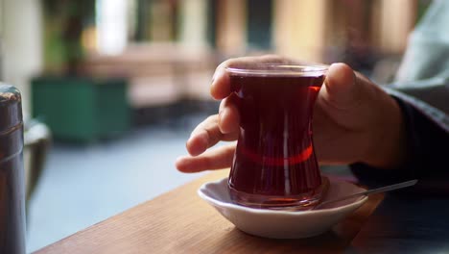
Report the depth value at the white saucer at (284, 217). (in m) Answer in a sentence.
I'd estimate 0.497 metres.

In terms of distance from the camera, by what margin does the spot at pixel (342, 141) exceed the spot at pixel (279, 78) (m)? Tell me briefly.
Around 0.152 metres deeper.

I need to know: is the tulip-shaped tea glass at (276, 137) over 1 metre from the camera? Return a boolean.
False

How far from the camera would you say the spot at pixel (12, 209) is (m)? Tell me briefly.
Close to 0.482 metres.

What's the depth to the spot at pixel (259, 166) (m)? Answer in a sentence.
The depth is 0.528 metres.

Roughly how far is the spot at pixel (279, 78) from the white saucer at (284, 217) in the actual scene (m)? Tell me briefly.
About 0.089 metres.

